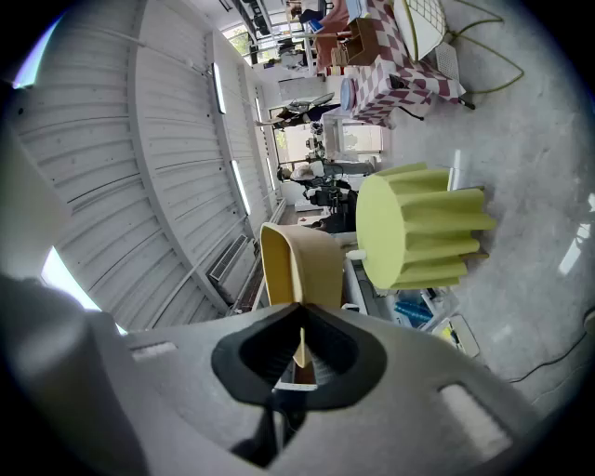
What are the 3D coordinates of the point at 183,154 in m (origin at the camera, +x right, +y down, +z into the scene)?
(-1.960, -1.350, 1.797)

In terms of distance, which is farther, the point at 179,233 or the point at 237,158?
the point at 237,158

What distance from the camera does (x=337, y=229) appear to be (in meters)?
2.378

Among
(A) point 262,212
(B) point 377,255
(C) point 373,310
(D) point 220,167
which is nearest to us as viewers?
(B) point 377,255

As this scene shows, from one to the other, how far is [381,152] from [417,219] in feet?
6.230

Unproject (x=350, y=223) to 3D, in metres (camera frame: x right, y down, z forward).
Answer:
(0.737, -0.171, 2.039)

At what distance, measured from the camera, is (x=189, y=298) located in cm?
174.7

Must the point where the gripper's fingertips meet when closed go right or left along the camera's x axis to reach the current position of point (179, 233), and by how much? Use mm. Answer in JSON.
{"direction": "left", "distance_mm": 1619}

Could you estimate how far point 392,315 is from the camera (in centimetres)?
147.4

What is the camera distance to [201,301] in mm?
1976

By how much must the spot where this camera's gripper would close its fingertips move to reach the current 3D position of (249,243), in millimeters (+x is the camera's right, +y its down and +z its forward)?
(-1208, 140, 3181)

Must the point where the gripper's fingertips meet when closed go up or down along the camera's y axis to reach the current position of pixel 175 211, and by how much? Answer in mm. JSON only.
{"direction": "up", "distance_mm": 404}

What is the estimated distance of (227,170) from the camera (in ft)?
9.906

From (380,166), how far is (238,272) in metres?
3.157

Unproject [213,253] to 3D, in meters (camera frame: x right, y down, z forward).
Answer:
(-1.684, 0.355, 2.491)

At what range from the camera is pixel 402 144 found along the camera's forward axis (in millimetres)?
1213

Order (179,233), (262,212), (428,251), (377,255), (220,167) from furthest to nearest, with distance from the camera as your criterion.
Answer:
1. (262,212)
2. (220,167)
3. (179,233)
4. (377,255)
5. (428,251)

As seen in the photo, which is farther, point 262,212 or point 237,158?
point 262,212

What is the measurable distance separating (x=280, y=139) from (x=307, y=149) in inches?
48.96

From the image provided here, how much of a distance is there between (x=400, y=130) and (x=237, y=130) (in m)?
4.248

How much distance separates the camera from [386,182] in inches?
21.01

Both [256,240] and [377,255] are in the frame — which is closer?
[377,255]

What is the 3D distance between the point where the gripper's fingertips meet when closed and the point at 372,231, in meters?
0.775

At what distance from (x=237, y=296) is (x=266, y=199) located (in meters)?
3.866

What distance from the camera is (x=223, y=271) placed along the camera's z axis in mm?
2279

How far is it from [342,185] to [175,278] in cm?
294.6

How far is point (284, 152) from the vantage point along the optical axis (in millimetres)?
5743
